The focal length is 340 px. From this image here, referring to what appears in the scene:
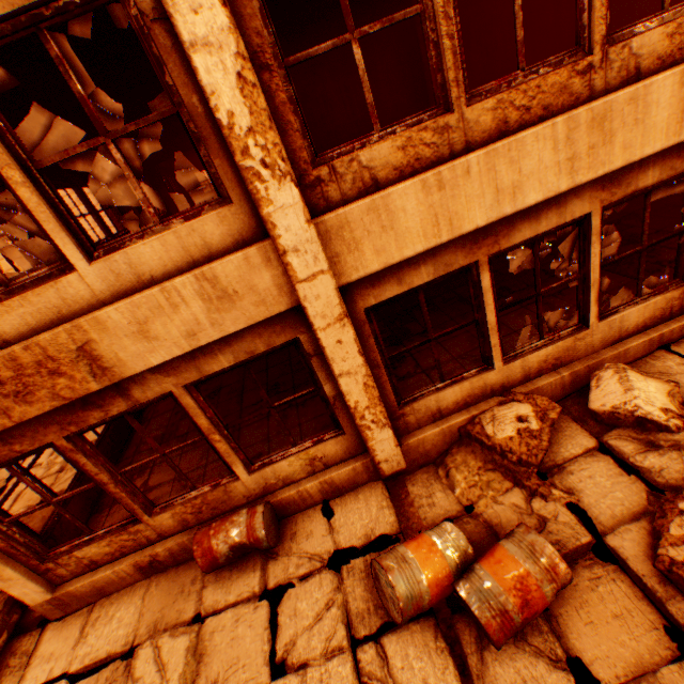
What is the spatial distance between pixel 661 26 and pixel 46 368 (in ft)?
21.3

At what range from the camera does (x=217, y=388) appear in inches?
301

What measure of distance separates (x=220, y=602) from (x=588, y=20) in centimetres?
699

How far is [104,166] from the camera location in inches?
418

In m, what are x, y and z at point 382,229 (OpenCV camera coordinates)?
(0.38, -1.08, 3.28)

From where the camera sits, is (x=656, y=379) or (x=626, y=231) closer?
(x=656, y=379)

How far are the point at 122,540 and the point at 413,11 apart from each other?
656cm

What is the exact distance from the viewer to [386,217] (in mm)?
3234

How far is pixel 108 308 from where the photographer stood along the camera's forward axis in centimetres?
310

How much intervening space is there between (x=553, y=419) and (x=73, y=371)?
5.32m

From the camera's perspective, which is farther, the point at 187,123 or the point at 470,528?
the point at 470,528

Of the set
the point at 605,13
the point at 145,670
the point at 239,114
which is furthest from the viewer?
the point at 145,670

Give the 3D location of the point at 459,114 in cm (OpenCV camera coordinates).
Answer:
(106, -205, 309)

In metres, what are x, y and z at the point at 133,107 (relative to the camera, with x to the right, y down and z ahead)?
(-4.56, -5.12, 7.46)

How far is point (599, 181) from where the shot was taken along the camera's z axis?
3648mm

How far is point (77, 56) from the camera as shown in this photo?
4.54m

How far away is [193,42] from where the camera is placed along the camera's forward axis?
93.1 inches

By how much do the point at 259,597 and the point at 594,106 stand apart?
20.3ft

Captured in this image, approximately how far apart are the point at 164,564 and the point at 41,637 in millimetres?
1764

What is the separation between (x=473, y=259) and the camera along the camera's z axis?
3.75m

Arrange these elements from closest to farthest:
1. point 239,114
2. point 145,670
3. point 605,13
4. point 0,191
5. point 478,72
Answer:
point 239,114 → point 605,13 → point 145,670 → point 0,191 → point 478,72

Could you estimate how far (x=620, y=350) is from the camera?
4.67 m

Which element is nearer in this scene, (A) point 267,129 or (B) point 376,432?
(A) point 267,129
